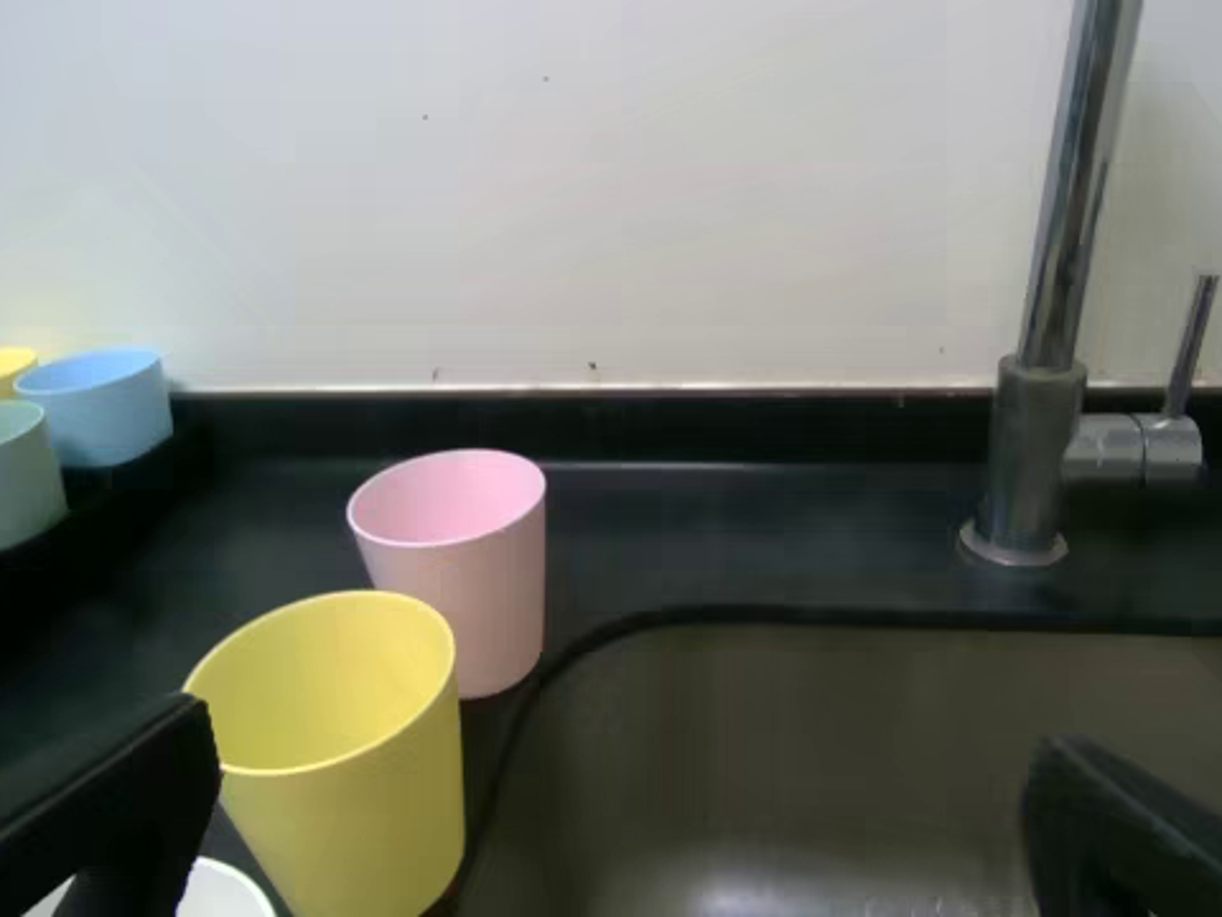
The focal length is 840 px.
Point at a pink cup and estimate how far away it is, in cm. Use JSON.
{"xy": [426, 508], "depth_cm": 35.7}
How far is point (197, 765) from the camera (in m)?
0.095
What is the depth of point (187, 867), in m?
0.093
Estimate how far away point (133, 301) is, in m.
0.526
